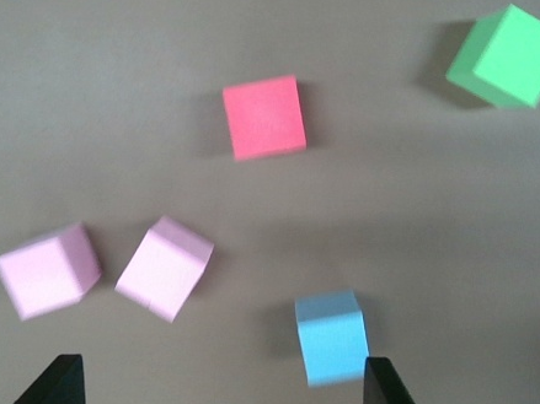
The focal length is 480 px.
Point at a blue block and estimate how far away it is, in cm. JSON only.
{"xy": [331, 337], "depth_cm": 43.8}
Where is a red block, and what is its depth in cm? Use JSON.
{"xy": [263, 116], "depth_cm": 40.1}
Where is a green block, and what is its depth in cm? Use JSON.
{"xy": [507, 55], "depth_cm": 38.5}
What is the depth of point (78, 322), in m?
0.506
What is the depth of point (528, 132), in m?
0.458
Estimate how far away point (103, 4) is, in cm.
44.2
